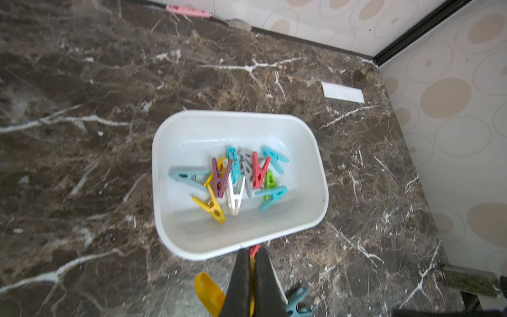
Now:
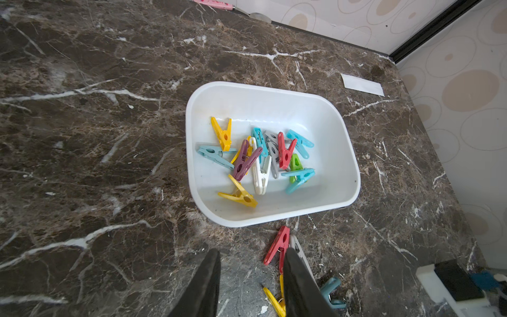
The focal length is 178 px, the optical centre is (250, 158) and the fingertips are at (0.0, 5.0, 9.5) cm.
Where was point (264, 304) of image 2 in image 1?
out of view
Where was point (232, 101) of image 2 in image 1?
[204, 125]
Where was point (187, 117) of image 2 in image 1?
[154, 147]
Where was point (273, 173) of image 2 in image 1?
[247, 192]
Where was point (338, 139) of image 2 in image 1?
[310, 157]
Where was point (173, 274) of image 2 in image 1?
[146, 298]
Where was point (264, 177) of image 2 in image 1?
[237, 198]
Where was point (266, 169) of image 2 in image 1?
[240, 189]
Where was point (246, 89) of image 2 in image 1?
[217, 116]
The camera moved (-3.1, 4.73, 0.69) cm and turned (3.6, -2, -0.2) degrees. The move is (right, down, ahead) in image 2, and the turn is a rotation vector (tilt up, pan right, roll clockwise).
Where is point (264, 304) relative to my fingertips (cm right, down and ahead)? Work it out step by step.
Match in image 1: out of view, so can't triangulate
Depth ~ 22.5 cm
Right of the camera ~ 1.7 cm
Down from the camera ~ 17.3 cm
From the fingertips = (right, down, depth) - fingertips = (1.7, 17.3, 22.5) - (0.0, 5.0, 9.5) = (1.7, 12.3, 13.0) cm
If I closed now, would that point be between the fingertips? no
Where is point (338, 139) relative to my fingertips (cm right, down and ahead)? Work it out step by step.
Match in image 1: (310, 157)
Lens distortion: small
With the camera's turn undone = (310, 157) rotated by (-3.6, 2, 0.2) degrees = (317, 168)
Shift in y = 168 - 139 = 29 px
Pixels from centre = 168 - 158 = 10 px
Depth = (focal length * move down - pixels from centre * move ahead) / shift = (178 * 4.73 - 10 * 0.69) / 29 = (841.94 - 6.9) / 29 = 835.04 / 29 = 28.8 cm
Right of the camera ~ 14.3 cm
Down from the camera ~ -2.9 cm
From the fingertips = (right, down, depth) - fingertips = (14.3, -2.9, 28.8) - (0.0, 5.0, 9.5) = (14.3, -7.9, 19.3) cm
If I closed now, would that point be between the fingertips? no
